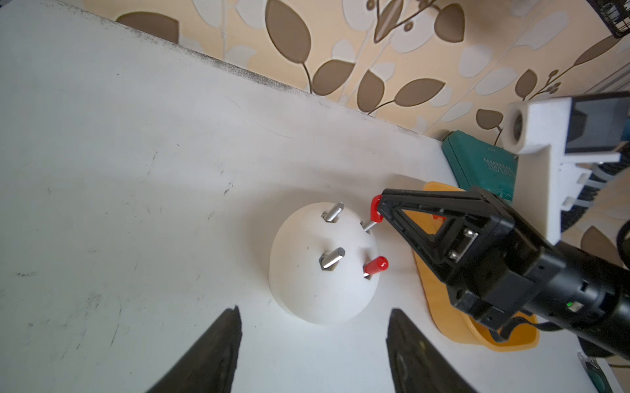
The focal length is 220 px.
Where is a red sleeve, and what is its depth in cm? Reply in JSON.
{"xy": [374, 212], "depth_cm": 20.8}
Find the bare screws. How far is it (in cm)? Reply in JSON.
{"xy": [331, 261], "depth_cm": 18.1}
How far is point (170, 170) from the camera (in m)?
0.282
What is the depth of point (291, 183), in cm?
35.0
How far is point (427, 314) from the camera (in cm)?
33.5
